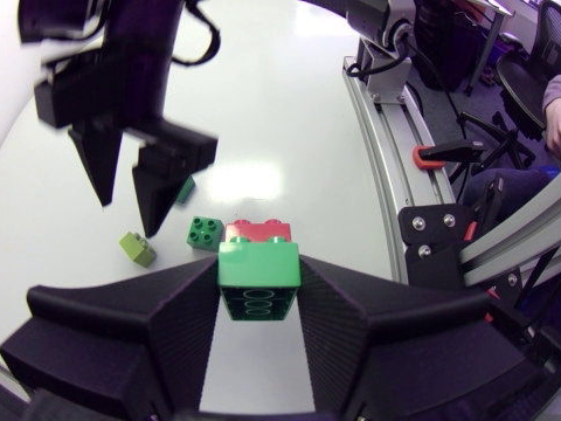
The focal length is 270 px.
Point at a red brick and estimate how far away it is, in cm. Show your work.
Location: (260, 229)
Endpoints: (224, 230), (290, 230)
Size in pixels = 290 - 224 = 66 px
Real size ≈ 3.3 cm
Distance = focal length * real size / size in pixels = 270 * 3.3 / 66 = 13.5 cm
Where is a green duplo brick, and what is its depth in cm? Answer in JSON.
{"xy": [260, 263], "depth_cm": 10.4}
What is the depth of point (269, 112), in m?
0.377
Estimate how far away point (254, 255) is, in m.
0.106
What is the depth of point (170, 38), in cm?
15.5
